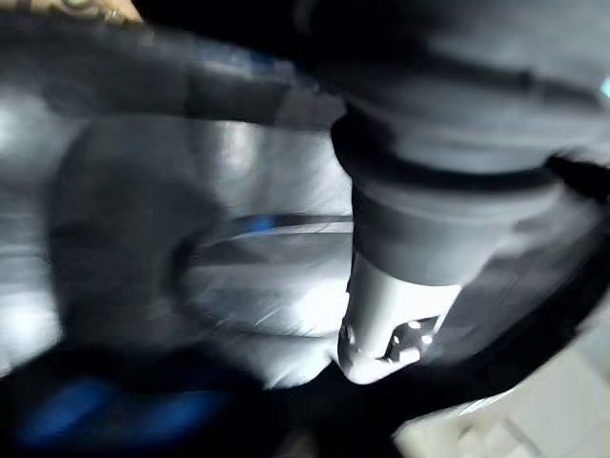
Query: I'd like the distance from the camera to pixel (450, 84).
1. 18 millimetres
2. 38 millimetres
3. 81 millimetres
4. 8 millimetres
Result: 3
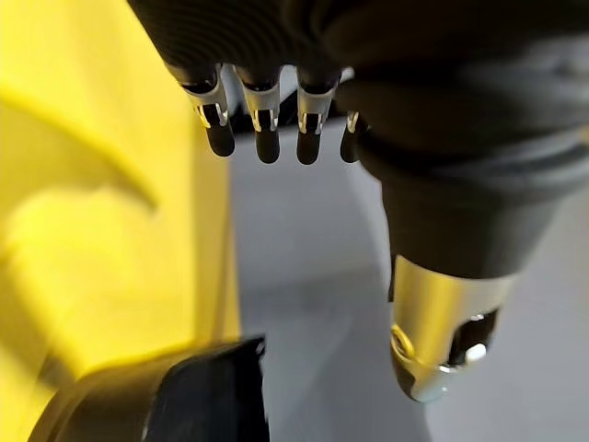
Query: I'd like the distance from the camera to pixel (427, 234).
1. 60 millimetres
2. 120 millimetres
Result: 1
